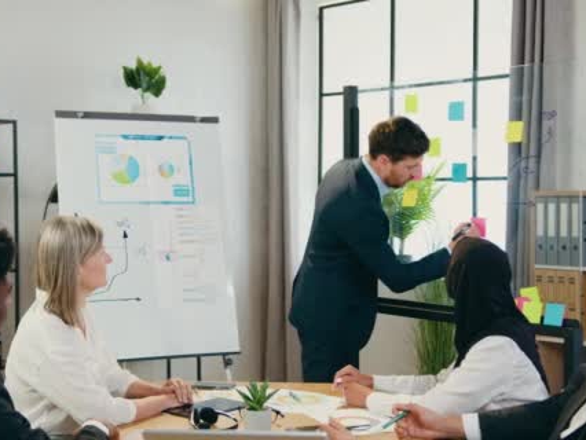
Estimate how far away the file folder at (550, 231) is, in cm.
423.0
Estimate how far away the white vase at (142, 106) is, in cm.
522.7
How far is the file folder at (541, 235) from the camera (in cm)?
426.2
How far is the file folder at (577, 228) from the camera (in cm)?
415.2
